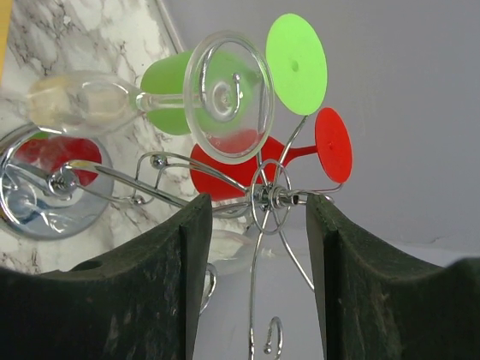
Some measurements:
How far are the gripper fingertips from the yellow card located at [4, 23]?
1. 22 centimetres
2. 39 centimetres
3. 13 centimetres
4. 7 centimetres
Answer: 2
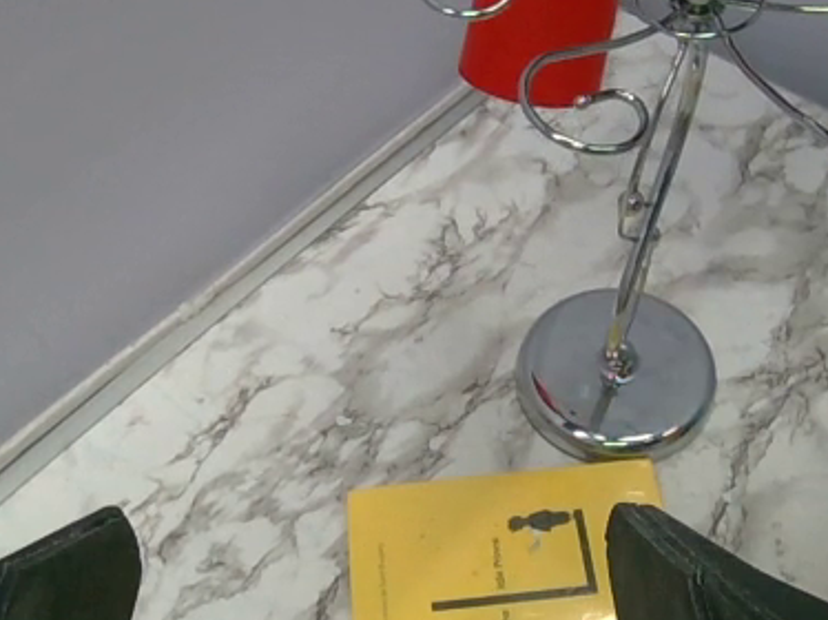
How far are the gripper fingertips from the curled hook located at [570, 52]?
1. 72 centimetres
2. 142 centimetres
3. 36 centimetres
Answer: 3
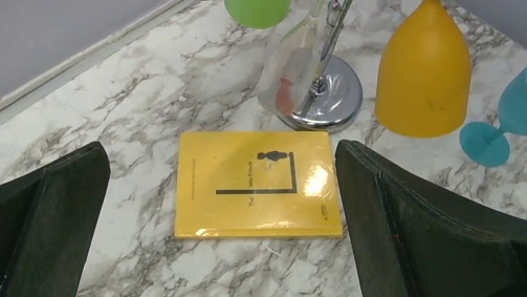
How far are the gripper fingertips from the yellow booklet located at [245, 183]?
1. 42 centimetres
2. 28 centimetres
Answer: 1
